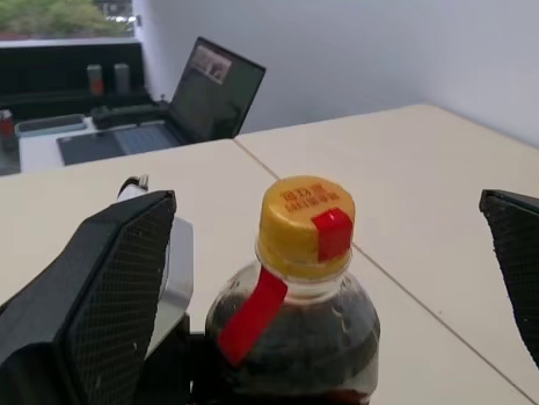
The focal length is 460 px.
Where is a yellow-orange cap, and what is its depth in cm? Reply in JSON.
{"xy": [304, 243], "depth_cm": 14.0}
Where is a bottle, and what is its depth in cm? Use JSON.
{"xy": [325, 324], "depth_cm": 16.0}
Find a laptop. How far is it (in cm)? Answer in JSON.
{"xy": [219, 85], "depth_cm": 87.1}
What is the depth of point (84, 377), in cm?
6.1
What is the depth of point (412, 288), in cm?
37.4
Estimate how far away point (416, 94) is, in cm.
83.9
